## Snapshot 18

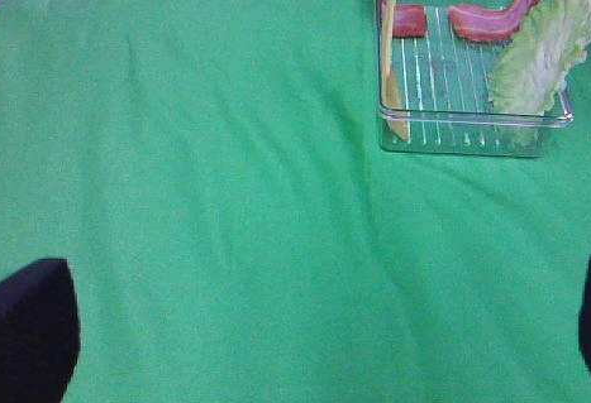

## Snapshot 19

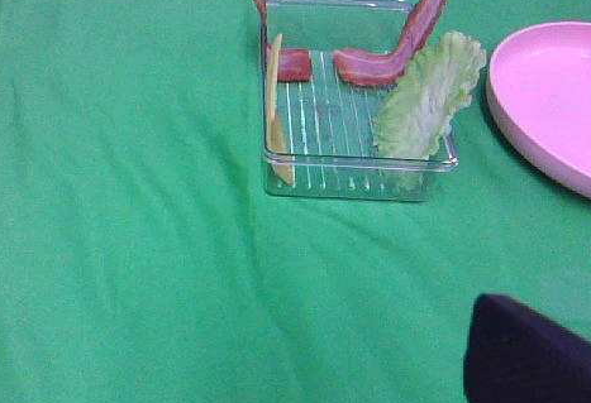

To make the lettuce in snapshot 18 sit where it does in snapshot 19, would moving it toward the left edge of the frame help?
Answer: yes
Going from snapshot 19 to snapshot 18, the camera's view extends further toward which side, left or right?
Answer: left
